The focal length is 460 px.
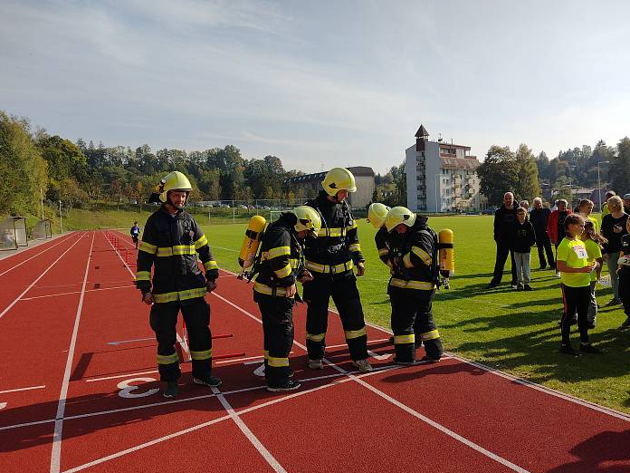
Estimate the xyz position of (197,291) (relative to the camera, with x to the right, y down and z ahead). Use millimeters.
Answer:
(-1399, 656, 5537)

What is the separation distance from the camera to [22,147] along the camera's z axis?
56925 millimetres

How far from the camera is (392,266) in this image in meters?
6.39

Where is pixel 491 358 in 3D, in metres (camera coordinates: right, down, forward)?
(2.40, 1.66, 6.27)

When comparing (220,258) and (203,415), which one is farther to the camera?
(220,258)

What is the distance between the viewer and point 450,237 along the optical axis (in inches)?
243

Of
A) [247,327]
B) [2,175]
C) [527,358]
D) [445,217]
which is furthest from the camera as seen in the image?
[445,217]

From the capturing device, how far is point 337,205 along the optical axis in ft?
19.9

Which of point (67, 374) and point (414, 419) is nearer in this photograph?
point (414, 419)

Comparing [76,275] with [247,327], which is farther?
[76,275]

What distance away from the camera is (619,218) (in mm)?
8349

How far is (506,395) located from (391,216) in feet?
8.30

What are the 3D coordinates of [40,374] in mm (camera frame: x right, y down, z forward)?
(-3832, 1929, 6473)

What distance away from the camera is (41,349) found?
25.7 feet

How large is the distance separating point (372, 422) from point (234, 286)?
9.51 meters

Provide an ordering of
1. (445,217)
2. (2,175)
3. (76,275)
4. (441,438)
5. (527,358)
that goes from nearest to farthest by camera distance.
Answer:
(441,438) < (527,358) < (76,275) < (2,175) < (445,217)

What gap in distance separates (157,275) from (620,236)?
7993 millimetres

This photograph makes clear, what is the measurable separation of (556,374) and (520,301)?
4464 millimetres

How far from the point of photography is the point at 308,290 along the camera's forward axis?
5.98m

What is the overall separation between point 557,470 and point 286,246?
328cm

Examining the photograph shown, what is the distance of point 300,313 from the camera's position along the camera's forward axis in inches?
384

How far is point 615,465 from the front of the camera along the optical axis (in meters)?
3.60

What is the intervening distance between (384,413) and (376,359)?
1.79 m
